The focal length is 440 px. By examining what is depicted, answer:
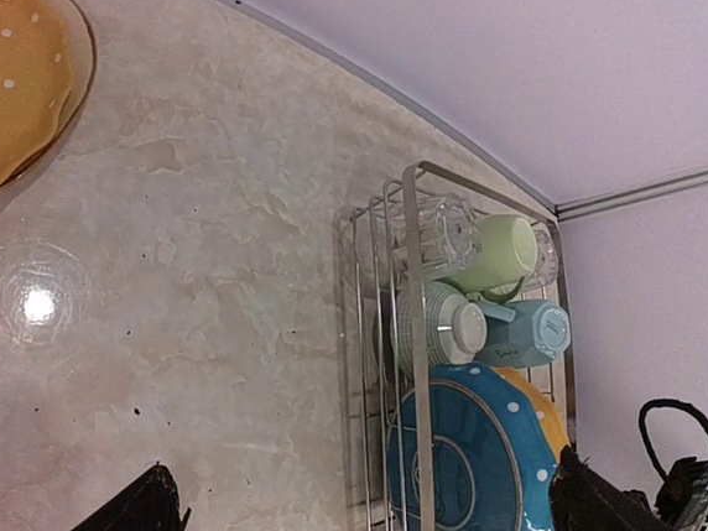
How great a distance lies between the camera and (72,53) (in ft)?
0.811

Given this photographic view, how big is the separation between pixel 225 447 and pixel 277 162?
25.0 cm

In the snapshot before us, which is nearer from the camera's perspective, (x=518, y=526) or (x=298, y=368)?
(x=518, y=526)

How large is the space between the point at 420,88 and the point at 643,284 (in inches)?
23.41

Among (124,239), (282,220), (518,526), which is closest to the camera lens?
(518,526)

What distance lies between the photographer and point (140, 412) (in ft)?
0.881

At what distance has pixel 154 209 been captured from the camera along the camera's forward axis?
305 millimetres

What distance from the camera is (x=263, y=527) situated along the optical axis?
30.8cm

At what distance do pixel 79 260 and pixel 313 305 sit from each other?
0.670ft

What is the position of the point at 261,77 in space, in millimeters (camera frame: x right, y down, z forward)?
(-90, -184, 396)

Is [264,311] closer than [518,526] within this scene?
No

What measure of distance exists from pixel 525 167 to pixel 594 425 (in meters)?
0.534

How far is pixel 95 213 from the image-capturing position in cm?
27.3

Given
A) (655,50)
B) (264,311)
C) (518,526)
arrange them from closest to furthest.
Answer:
1. (518,526)
2. (264,311)
3. (655,50)

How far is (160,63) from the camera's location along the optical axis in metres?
0.324

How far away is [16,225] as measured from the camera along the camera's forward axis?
0.761ft

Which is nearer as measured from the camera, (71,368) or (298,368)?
(71,368)

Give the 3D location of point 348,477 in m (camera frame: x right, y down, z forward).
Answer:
(-0.005, 0.197, 0.376)

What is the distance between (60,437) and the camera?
0.742 feet

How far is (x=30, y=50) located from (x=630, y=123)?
758 millimetres

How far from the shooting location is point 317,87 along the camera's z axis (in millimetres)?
445

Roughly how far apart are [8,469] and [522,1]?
614 mm

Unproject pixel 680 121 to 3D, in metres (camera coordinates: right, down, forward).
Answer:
(0.525, -0.235, 0.543)
